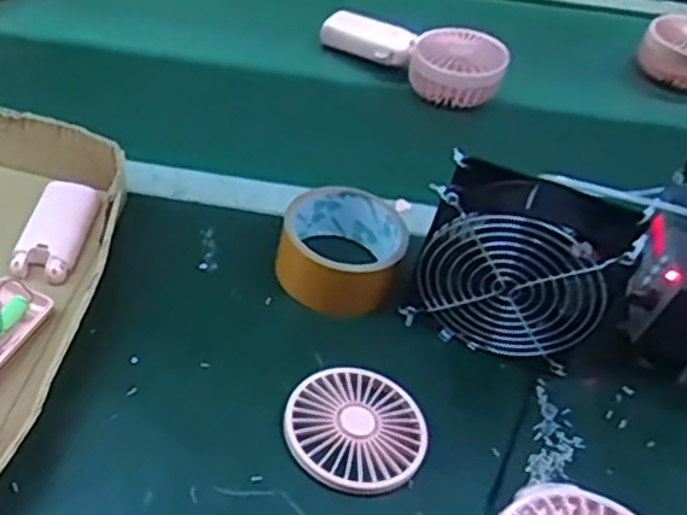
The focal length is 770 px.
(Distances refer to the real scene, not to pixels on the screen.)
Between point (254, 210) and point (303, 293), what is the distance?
9.9cm

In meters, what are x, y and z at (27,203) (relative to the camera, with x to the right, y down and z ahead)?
(-0.238, -0.042, 0.551)

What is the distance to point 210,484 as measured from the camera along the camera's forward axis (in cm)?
44.3

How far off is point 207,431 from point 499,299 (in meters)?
0.208

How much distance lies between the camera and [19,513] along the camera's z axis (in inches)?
15.63

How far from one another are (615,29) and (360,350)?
0.595 m

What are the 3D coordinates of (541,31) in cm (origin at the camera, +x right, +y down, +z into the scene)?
(20.5, -23.9, 90.9)

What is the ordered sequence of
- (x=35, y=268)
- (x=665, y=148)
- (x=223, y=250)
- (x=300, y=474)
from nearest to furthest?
(x=300, y=474), (x=35, y=268), (x=223, y=250), (x=665, y=148)

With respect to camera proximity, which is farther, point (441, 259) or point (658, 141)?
point (658, 141)

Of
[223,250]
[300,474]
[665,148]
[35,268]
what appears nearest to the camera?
[300,474]

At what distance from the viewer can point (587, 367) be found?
55.7 centimetres

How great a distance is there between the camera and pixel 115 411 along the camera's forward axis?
0.464 meters

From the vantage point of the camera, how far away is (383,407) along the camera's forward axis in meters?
0.495

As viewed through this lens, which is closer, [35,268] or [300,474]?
[300,474]

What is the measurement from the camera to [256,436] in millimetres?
471

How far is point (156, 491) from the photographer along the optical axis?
1.415 feet

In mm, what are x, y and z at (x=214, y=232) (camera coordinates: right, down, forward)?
(-101, -19, 588)

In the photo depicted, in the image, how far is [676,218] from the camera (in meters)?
0.568

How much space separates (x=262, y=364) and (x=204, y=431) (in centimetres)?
6.6

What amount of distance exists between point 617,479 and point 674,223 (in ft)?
0.587

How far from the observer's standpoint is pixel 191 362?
50.1cm

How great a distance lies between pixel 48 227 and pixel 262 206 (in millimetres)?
170
